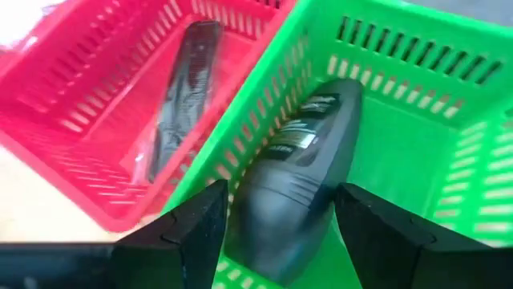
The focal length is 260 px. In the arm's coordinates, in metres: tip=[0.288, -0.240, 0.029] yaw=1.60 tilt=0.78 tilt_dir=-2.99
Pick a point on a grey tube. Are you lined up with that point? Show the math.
Grey tube: at (296, 181)
Where the gripper would land if it went straight down: (281, 189)
Gap right in the image ≈ 0.007 m
Gap up in the image ≈ 0.001 m
Image right, in the arm's axes = (cos(yaw), sin(yaw)) = (cos(1.60), sin(1.60)) = (-0.029, 1.000)
Image up, in the arm's axes = (-sin(yaw), cos(yaw)) = (-1.000, -0.029)
Move = gap right * image right + gap up * image up = 0.007 * (-0.029, 1.000) + 0.001 * (-1.000, -0.029) = (-0.001, 0.007) m
Target = tip + move = (0.288, -0.240) + (-0.001, 0.007) = (0.287, -0.233) m
Distance to move = sqrt((-0.001)^2 + 0.007^2) = 0.007 m
Lined up (within 0.02 m)? 0.007 < 0.02, so yes
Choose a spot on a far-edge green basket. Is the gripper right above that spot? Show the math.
Far-edge green basket: at (417, 112)
Where the gripper would land if it went straight down: (281, 189)
Gap right in the image ≈ 0.080 m
Gap up in the image ≈ 0.051 m
Image right, in the arm's axes = (cos(yaw), sin(yaw)) = (cos(1.60), sin(1.60)) = (-0.029, 1.000)
Image up, in the arm's axes = (-sin(yaw), cos(yaw)) = (-1.000, -0.029)
Move = gap right * image right + gap up * image up = 0.080 * (-0.029, 1.000) + 0.051 * (-1.000, -0.029) = (-0.053, 0.079) m
Target = tip + move = (0.288, -0.240) + (-0.053, 0.079) = (0.235, -0.161) m
Distance to move = sqrt((-0.053)^2 + 0.079^2) = 0.095 m
Lined up (within 0.02 m)? 0.095 >= 0.02, so no
